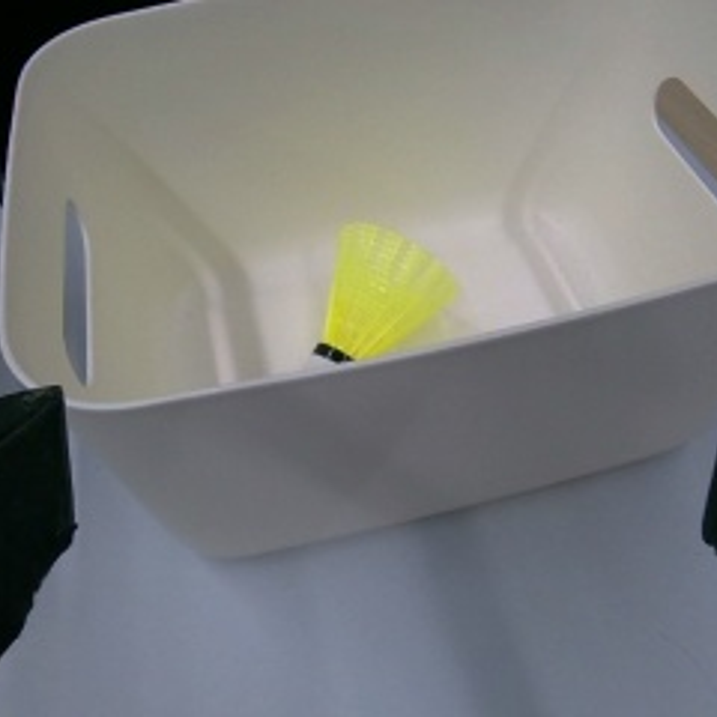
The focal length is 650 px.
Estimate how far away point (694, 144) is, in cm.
39.6
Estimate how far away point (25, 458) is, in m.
0.08
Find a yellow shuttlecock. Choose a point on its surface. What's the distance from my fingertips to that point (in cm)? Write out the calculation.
Where the fingertips would meet: at (373, 396), depth: about 11.2 cm
Yellow shuttlecock: at (395, 285), depth: about 32.6 cm
Ahead = object depth - fingertip depth = 32.6 - 11.2 = 21.4 cm
Right of the fingertips: about 2.8 cm
Down from the fingertips: about -4.3 cm
Distance = sqrt(ahead^2 + right^2 + down^2) = sqrt(21.4^2 + 2.8^2 + (-4.3)^2) = 22.0 cm
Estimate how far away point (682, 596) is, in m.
0.26
